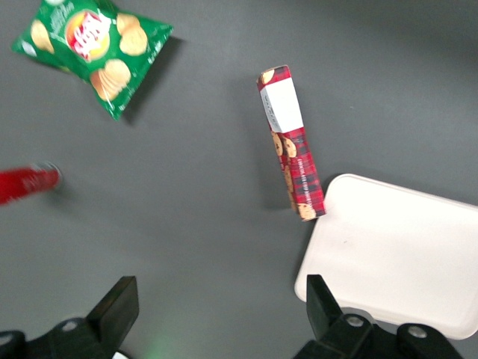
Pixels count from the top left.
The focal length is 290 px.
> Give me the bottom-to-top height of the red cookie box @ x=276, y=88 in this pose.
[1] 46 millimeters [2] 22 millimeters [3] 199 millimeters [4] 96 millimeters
[4] 96 millimeters
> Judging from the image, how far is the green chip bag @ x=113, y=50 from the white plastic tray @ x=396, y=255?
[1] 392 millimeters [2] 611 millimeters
[2] 611 millimeters
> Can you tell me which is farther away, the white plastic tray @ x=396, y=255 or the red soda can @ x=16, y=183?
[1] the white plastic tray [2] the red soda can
[1] the white plastic tray
